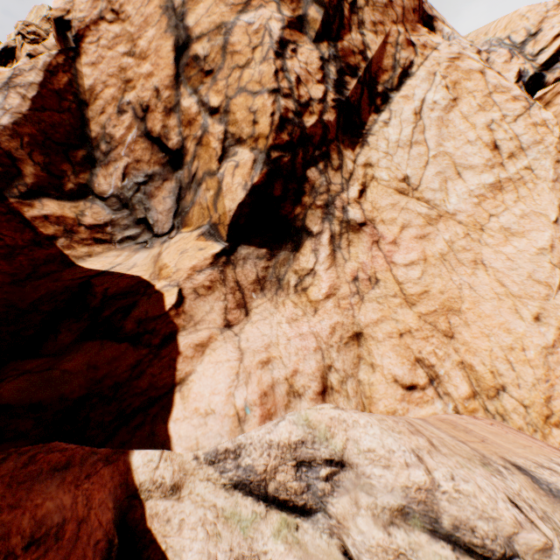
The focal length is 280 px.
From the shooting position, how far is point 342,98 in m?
11.4

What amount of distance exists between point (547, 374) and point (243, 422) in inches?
373

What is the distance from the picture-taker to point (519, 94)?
13250mm

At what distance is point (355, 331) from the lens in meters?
9.23

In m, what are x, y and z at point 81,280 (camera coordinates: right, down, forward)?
(-6.71, 0.01, 9.48)

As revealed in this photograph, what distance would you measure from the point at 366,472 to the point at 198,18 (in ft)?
52.5

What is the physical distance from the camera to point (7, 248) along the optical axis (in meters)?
9.35

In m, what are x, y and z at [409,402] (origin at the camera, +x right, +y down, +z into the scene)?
(3.87, 3.66, 8.34)

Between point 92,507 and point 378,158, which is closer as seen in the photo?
point 92,507

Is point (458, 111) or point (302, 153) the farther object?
point (458, 111)

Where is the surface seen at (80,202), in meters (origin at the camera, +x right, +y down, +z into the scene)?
(-8.56, -3.33, 12.05)

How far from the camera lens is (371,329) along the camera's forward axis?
930cm

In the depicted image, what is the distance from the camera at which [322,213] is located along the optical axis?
10.9m

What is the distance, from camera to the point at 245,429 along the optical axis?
21.7 feet

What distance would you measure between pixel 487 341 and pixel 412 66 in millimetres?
12749

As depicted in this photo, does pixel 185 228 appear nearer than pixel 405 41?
Yes

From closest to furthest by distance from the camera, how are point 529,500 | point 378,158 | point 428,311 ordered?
point 529,500
point 428,311
point 378,158

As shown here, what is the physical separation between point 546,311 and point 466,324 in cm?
258

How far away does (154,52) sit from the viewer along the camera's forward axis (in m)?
12.0

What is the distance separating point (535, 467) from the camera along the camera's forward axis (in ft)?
17.0

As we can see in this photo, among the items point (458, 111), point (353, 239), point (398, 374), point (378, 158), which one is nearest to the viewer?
point (398, 374)

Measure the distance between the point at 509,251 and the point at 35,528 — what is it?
14232mm

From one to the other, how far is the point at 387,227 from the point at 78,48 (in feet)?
52.4
